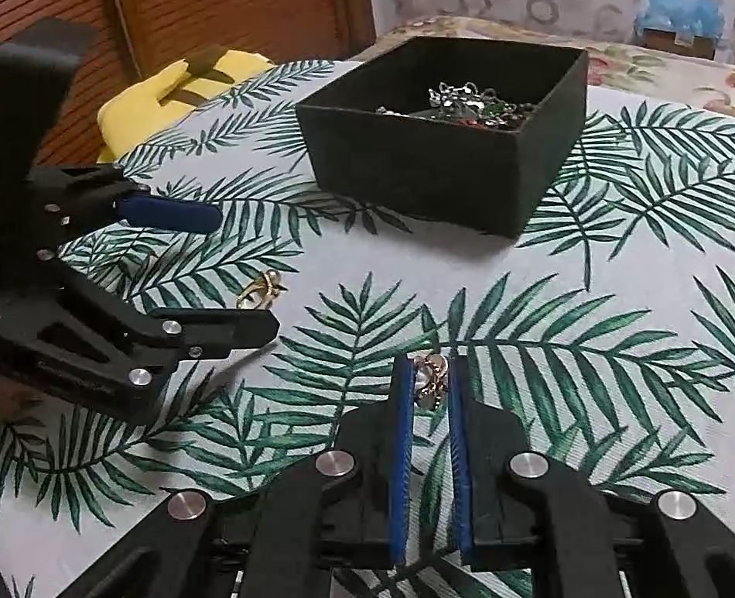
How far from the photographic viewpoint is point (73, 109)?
0.772 metres

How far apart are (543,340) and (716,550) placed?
128 millimetres

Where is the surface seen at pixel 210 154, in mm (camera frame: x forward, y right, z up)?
(361, -130, 113)

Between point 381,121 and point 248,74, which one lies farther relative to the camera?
point 248,74

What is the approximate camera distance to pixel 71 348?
0.441 feet

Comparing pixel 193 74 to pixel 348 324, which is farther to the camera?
pixel 193 74

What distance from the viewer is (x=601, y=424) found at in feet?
0.476

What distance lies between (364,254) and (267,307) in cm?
5.4

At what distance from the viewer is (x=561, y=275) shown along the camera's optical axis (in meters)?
0.196

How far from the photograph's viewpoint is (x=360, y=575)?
0.426 ft

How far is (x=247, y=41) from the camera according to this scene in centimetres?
104.6

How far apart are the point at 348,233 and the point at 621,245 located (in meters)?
0.138

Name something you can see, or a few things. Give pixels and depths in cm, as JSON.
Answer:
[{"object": "black box", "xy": [433, 180], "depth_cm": 22.1}]

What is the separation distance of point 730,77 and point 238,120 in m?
1.252

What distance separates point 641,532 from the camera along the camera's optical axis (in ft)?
0.214

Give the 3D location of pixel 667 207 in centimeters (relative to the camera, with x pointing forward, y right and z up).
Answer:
(20.9, 15.5, 4.5)

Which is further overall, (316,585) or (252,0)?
(252,0)

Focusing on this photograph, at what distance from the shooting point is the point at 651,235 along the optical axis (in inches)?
7.83
